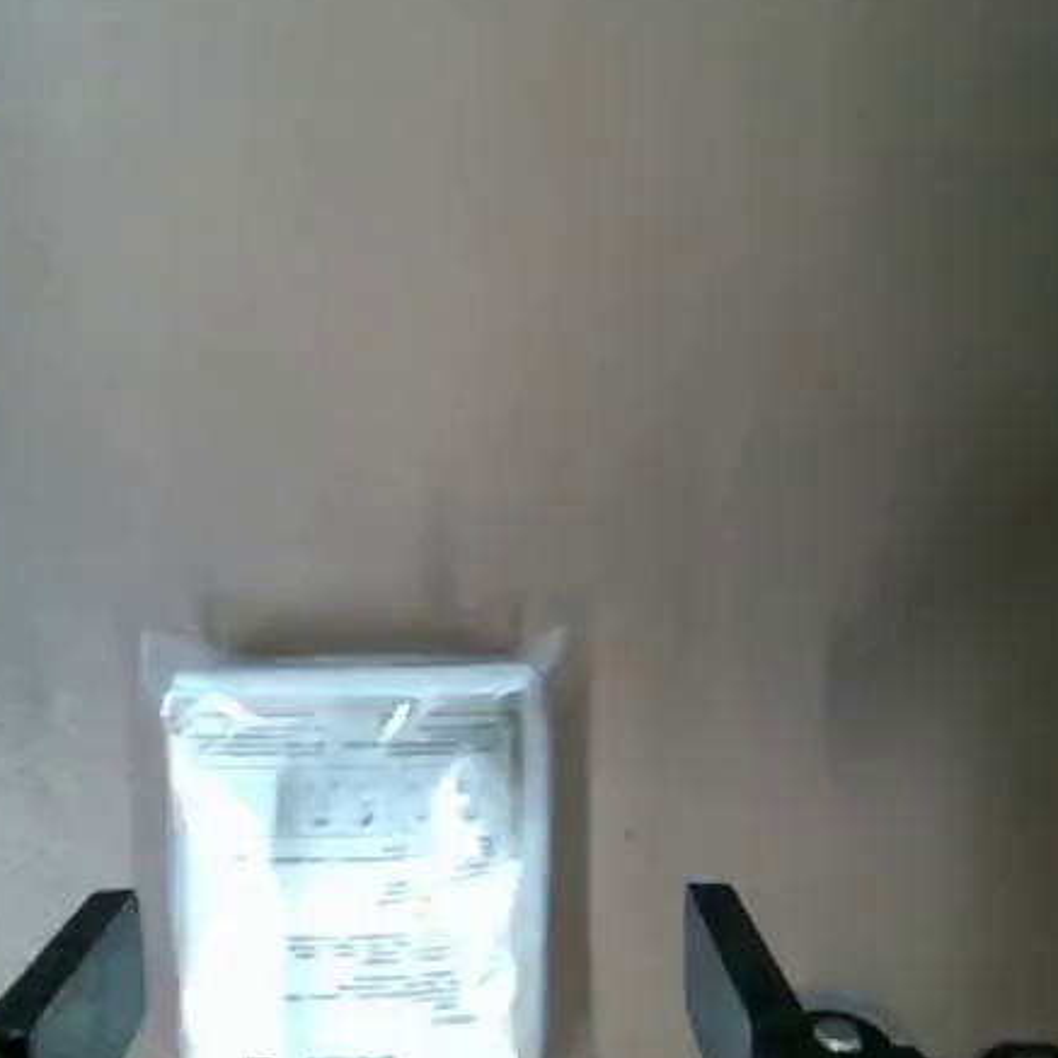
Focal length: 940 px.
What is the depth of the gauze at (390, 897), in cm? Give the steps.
Physical size ~ 7.8 cm
Edges: (173, 897), (548, 897)
Size in pixels = 548 - 173 = 375 px
Distance from the camera = focal length * physical size / size in pixels = 940 * 7.8 / 375 = 19.6 cm
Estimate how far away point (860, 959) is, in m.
0.203
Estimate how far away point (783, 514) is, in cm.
19.3
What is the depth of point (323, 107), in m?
0.188
